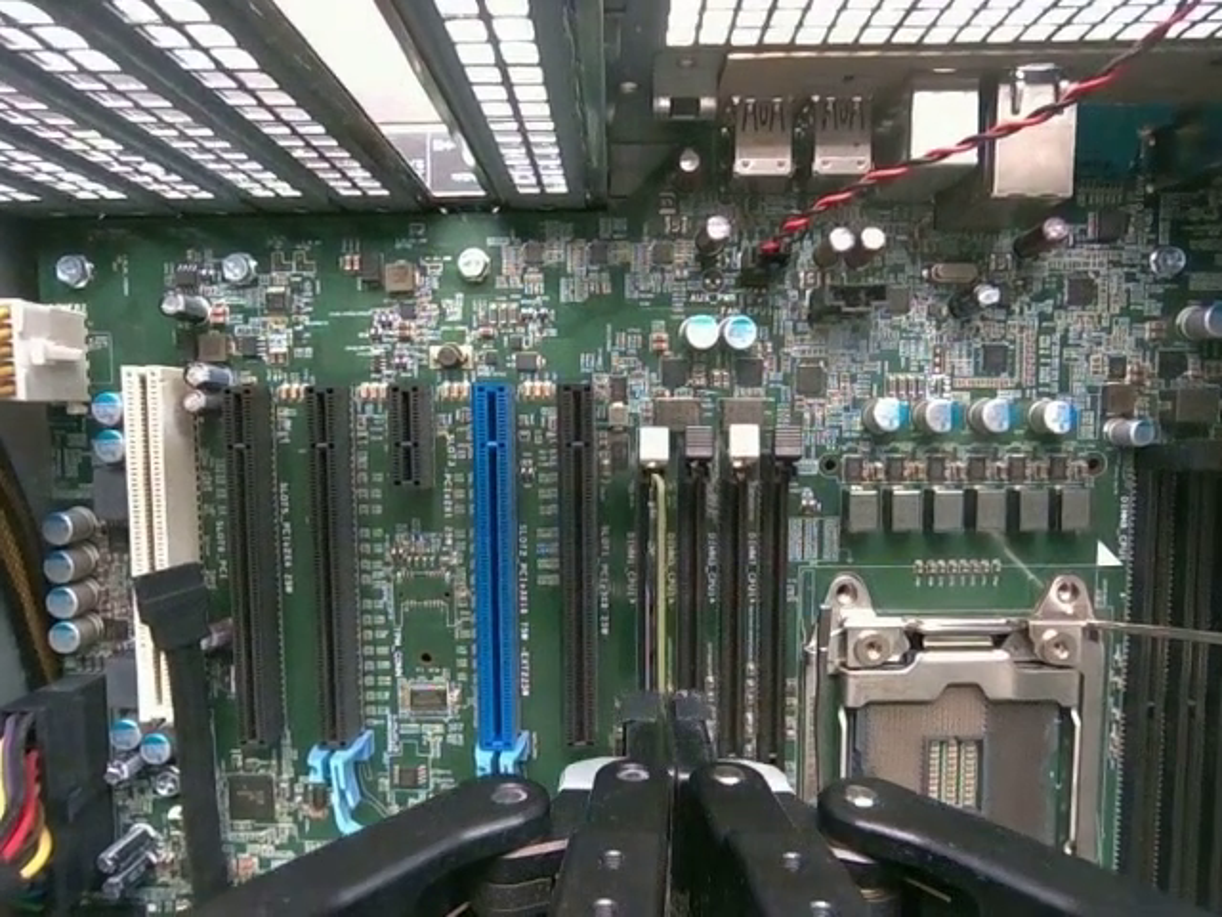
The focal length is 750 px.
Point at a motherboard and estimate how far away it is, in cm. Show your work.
Pixel: (499, 472)
Endpoints: (74, 561), (1130, 507)
Size in the image = sqrt((1130 - 74)**2 + (561 - 507)**2) = 1057 px
Physical size ~ 26.7 cm
Distance = focal length * physical size / size in the image = 750 * 26.7 / 1057 = 18.9 cm
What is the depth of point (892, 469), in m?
0.19
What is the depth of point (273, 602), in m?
0.19
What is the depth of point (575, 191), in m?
0.17
